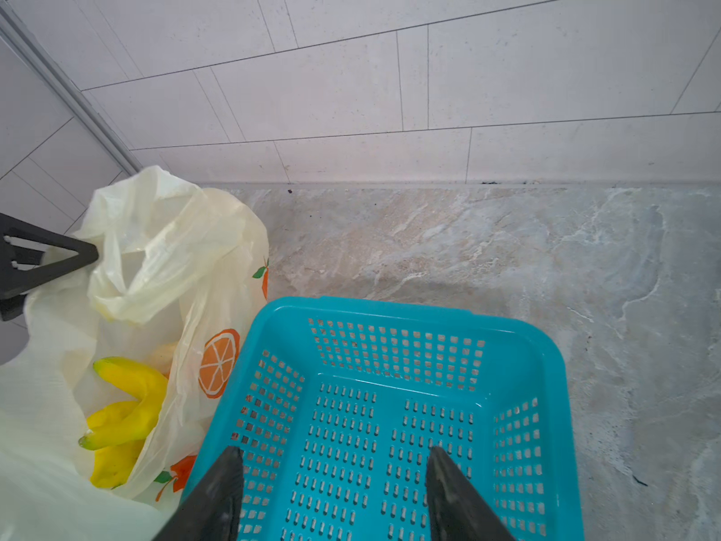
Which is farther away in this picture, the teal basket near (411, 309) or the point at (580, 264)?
the point at (580, 264)
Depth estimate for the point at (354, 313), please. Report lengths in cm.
approx. 28.4 centimetres
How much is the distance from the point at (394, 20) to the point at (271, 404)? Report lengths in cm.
approx. 43.1 centimetres
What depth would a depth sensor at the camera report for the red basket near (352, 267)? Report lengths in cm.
I can't spot any red basket.
